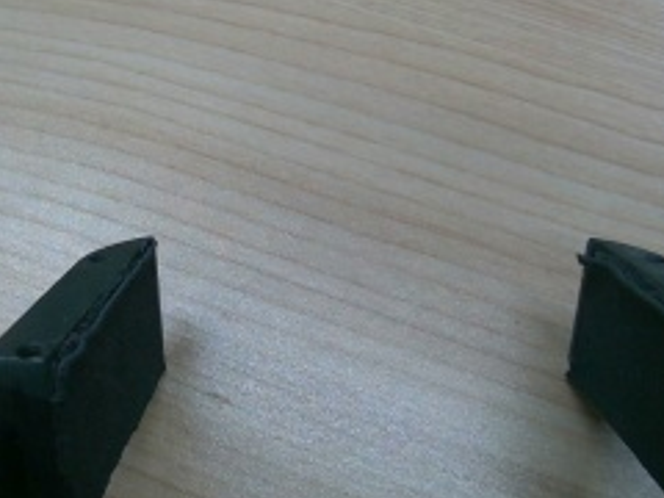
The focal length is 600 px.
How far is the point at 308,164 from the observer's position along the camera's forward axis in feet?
0.408

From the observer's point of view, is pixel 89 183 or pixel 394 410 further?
pixel 89 183

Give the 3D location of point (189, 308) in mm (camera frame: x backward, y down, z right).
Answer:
(-109, 11, -26)

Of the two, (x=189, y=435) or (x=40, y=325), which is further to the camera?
(x=189, y=435)

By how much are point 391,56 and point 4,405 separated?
0.110m

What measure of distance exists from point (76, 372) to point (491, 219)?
8.3cm

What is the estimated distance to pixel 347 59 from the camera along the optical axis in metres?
0.139

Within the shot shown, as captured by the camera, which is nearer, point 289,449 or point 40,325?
point 40,325

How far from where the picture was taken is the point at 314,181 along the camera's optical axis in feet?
0.401

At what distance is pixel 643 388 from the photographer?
0.244 ft

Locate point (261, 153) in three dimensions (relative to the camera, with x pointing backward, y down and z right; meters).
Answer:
(-0.125, -0.020, -0.015)

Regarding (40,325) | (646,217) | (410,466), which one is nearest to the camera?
(40,325)

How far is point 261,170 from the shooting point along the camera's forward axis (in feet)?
0.405

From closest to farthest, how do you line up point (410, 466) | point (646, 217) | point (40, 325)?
point (40, 325) → point (410, 466) → point (646, 217)

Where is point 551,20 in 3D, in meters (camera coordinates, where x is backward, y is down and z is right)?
(-0.146, -0.056, 0.053)

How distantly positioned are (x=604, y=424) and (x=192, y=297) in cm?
7.4

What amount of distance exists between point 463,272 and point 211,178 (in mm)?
53

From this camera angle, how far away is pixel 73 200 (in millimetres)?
119

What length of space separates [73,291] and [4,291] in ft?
0.152

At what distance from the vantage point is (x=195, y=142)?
0.126 metres

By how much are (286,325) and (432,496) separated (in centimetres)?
3.7

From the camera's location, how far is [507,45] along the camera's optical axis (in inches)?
5.59

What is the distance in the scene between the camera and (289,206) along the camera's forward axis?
11.9cm
